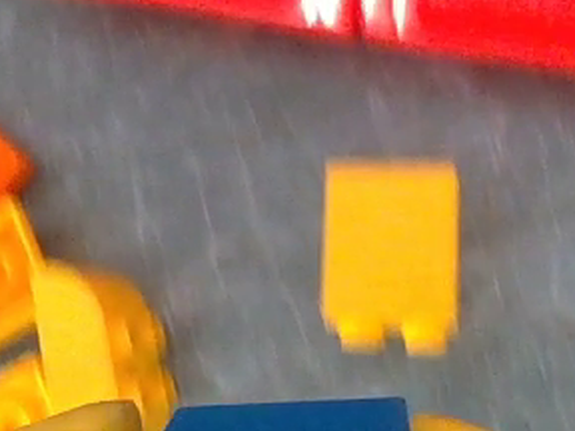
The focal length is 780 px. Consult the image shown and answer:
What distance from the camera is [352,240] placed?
19.2 centimetres

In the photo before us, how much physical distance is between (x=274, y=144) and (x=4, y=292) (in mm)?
89

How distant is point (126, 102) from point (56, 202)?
3.9 centimetres

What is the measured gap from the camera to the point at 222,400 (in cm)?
22.7

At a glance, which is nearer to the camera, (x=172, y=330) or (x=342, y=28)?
(x=342, y=28)

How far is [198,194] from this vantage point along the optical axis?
0.235 m

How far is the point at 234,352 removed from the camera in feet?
0.746

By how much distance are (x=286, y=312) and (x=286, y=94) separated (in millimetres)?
64

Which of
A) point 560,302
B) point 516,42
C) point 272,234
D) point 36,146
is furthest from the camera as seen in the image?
point 36,146

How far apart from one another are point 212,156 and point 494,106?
0.084 metres

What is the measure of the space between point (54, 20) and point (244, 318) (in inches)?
4.62

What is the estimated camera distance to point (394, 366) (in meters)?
0.217

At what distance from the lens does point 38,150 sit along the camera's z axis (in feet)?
0.820

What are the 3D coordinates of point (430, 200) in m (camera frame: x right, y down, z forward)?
(0.034, -0.004, 0.188)

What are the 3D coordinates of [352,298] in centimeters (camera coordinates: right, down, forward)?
(1.6, 2.0, 19.0)

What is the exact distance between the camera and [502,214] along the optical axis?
0.704 feet

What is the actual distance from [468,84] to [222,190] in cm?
7.8

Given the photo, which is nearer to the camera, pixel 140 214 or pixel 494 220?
pixel 494 220

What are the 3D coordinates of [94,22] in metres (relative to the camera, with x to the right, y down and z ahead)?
(-0.063, -0.063, 0.251)

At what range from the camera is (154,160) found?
0.788ft

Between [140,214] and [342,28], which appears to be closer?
[342,28]

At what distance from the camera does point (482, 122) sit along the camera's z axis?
0.717 ft

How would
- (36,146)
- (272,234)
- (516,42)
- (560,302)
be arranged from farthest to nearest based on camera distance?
(36,146) → (272,234) → (560,302) → (516,42)
